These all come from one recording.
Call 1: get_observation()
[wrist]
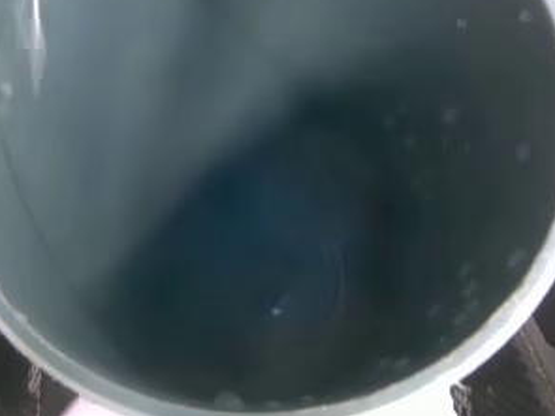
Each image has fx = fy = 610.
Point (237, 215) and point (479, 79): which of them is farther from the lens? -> Comparing how far point (237, 215) and point (479, 79) are from the camera, the farther is point (237, 215).
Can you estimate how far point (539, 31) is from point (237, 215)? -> A straight line from point (237, 215) to point (539, 31) would be 7.8 centimetres long.
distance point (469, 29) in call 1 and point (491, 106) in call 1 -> The straight-line distance between point (469, 29) in call 1 and point (491, 106) in call 1 is 1.2 centimetres.
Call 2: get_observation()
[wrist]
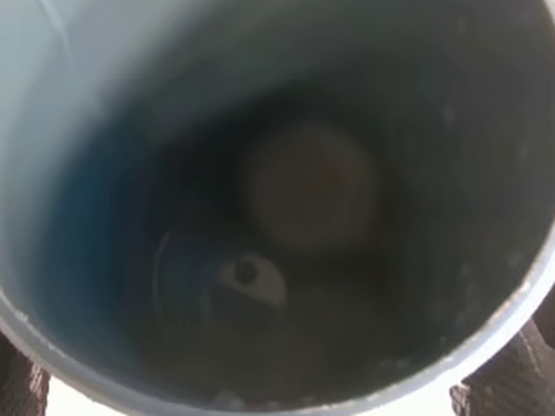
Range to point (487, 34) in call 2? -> The z-distance from the camera to point (487, 34) in call 2 is 8.9 centimetres.
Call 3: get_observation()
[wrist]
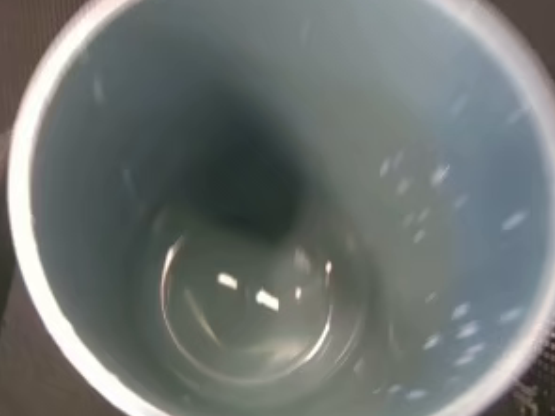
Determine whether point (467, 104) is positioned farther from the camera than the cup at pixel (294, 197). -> no
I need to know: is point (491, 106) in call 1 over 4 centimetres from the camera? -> yes
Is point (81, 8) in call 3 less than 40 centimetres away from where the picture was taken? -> yes
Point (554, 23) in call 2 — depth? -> From where the picture was taken, point (554, 23) in call 2 is about 7.6 centimetres away.
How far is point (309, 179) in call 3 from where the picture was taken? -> From the lens, point (309, 179) in call 3 is about 15.6 centimetres away.
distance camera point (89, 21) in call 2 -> The depth of point (89, 21) in call 2 is 9.4 centimetres.
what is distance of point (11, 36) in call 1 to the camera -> Seen from the camera, point (11, 36) in call 1 lies at a depth of 8.2 centimetres.
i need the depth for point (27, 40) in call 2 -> From where the picture was taken, point (27, 40) in call 2 is about 8.5 centimetres away.
